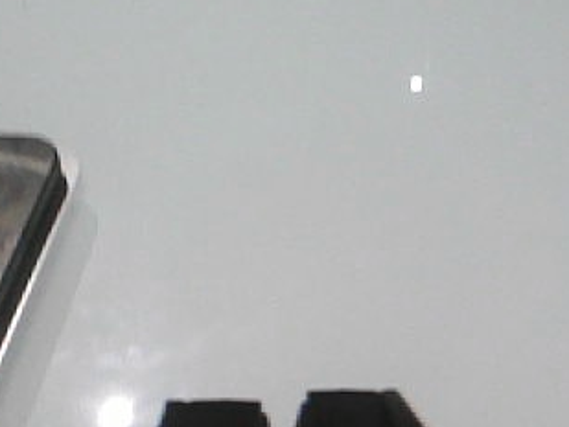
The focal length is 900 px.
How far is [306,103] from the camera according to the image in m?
0.531

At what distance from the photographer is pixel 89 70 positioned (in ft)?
1.843

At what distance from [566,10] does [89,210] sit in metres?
0.332

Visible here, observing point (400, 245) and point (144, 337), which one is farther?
point (400, 245)

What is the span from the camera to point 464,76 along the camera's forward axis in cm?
54.4

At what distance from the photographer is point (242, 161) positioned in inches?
19.56

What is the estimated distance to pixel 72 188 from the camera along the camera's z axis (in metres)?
0.456

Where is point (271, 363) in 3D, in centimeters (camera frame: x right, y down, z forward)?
(-0.6, 6.6, 40.0)

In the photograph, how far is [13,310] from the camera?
1.290 ft

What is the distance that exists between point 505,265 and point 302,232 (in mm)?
100

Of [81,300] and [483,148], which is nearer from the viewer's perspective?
[81,300]

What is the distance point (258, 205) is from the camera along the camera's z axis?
472 mm

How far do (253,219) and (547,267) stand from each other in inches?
5.74

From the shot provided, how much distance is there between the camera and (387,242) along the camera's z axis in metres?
0.450

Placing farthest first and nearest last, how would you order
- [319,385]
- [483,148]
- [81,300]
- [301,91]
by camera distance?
[301,91] → [483,148] → [81,300] → [319,385]

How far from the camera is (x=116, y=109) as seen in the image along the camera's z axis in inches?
20.93

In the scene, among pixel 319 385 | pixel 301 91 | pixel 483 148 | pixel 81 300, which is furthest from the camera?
pixel 301 91

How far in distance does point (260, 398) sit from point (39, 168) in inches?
6.22

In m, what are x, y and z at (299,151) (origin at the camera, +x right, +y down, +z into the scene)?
(0.008, -0.034, 0.501)

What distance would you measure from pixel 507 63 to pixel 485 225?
139 millimetres

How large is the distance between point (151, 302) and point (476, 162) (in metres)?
0.190

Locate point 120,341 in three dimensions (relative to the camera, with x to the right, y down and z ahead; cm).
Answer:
(-7.5, 5.8, 41.1)

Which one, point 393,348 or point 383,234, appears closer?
point 393,348
